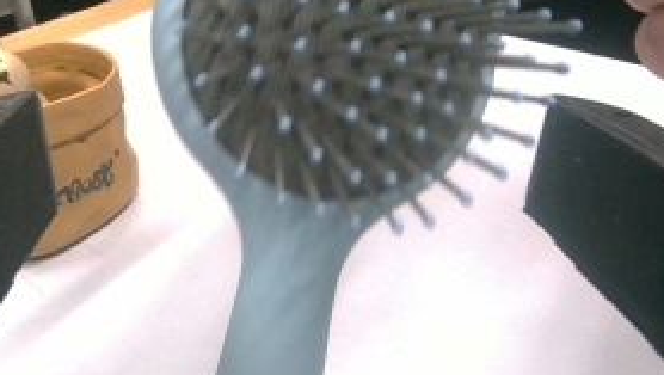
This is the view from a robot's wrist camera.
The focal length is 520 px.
Prompt: Who's farther from the camera here, the spot at (400, 326) or the spot at (10, 170)?
Response: spot at (400, 326)

Prompt: Who's farther from the camera here, the spot at (249, 311) or the spot at (3, 357)?
Response: spot at (3, 357)

Prompt: How far away from the viewer does the spot at (631, 132) sit, in inches? Round it. Leave out the unit.
Response: 3

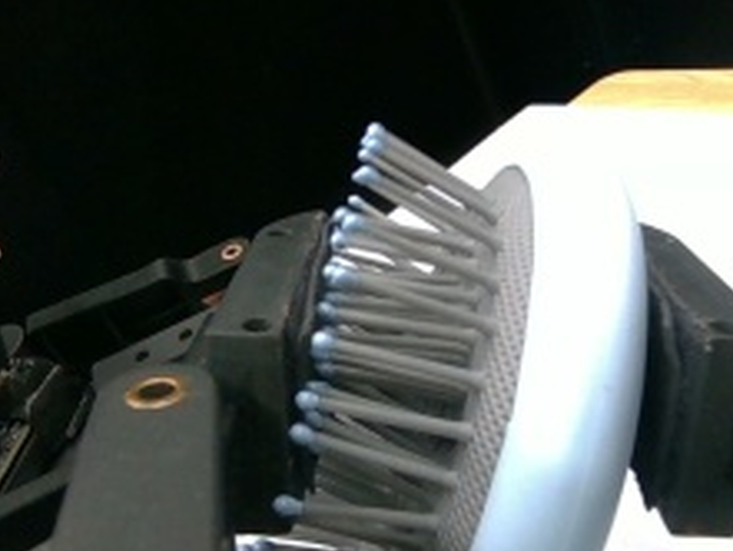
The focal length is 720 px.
Prompt: Who's farther from the camera here, the spot at (253, 426) or the spot at (641, 54)?
Response: spot at (641, 54)

Prompt: Who's farther from the camera here, the spot at (51, 509) or the spot at (44, 71)?
Response: spot at (44, 71)

Prompt: How far away from the viewer does the spot at (77, 44) sit, in inches? Round it. Leave out the unit.
Response: 40

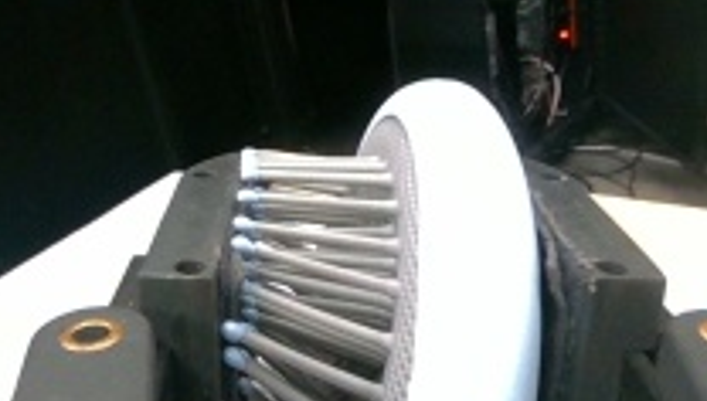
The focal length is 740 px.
Prompt: Who's farther from the camera here, the spot at (311, 310) or the spot at (678, 222)?
Response: spot at (678, 222)

Prompt: Who's farther from the camera here, the spot at (555, 127) or the spot at (681, 5)?
Response: spot at (555, 127)

Prompt: How far away from the viewer does the spot at (185, 59) sit, in inches? Round it. Leave out the unit.
Response: 61

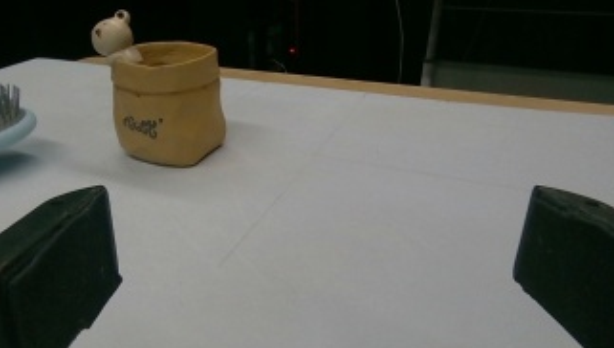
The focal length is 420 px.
Prompt: Who's farther from the camera here, the spot at (50, 146) or the spot at (504, 232)?
Response: spot at (50, 146)

Prompt: Who's farther from the camera here, the spot at (255, 186) or the spot at (88, 238)?
Response: spot at (255, 186)

Prompt: How far away from the viewer does the spot at (129, 239) sit, in inches? Round it. Leave out the unit.
Response: 9

